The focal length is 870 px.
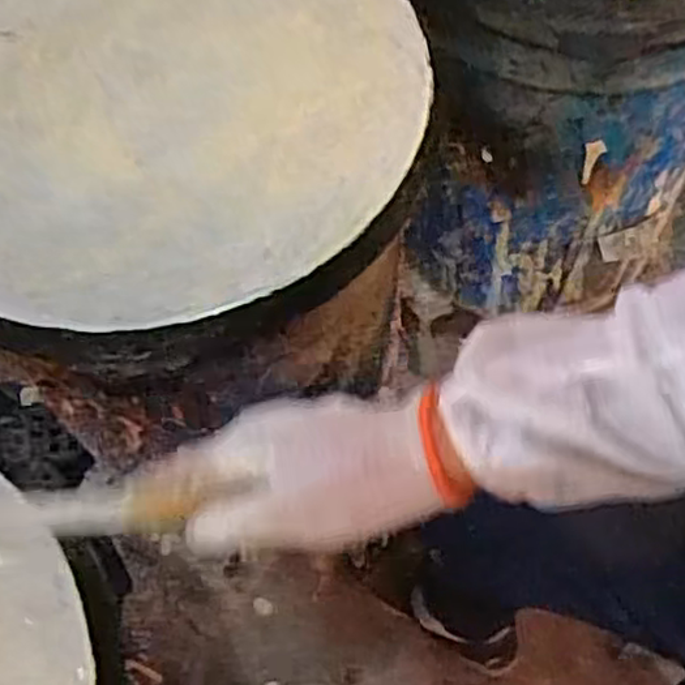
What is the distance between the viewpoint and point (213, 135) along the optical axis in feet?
1.961

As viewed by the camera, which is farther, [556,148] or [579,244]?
[579,244]

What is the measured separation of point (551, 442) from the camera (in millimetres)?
389

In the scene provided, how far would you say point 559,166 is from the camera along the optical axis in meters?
0.831

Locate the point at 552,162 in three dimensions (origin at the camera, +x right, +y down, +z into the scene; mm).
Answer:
(201, -170, 827)

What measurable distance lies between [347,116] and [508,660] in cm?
72.5

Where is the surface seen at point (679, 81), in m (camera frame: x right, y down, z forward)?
(0.293, -0.225, 0.751)

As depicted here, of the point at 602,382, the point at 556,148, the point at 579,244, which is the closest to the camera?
the point at 602,382

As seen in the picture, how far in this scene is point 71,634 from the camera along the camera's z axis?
46.3 centimetres

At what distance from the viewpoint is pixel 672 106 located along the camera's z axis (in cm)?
78.1

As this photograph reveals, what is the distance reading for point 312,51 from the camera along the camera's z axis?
633mm

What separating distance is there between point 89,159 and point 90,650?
31.1 cm

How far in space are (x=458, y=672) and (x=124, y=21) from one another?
0.814m

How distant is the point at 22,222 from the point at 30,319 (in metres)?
0.072

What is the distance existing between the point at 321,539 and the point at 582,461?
0.431 ft

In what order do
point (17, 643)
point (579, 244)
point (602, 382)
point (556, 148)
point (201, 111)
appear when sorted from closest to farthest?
point (602, 382), point (17, 643), point (201, 111), point (556, 148), point (579, 244)

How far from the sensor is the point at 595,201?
0.881 meters

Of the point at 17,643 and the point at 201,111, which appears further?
the point at 201,111

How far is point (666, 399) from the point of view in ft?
1.253

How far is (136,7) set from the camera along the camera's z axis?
65.5 centimetres

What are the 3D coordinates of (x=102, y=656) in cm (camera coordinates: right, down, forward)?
(-12.7, 16.9, 46.8)

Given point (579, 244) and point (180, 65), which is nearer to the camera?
point (180, 65)

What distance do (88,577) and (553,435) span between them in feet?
0.909
